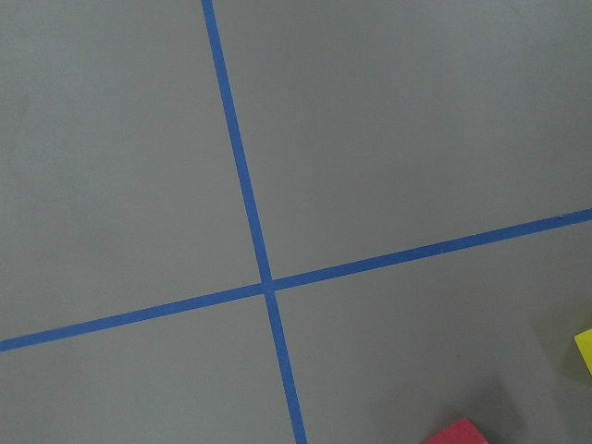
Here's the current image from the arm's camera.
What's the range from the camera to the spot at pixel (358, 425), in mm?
381 mm
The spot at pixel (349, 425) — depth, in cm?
38.1 cm
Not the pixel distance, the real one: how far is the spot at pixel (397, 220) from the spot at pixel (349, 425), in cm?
18.8 cm
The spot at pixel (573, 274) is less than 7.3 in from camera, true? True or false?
false
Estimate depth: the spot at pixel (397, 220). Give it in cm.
39.1 cm
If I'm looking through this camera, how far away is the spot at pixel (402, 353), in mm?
383 mm
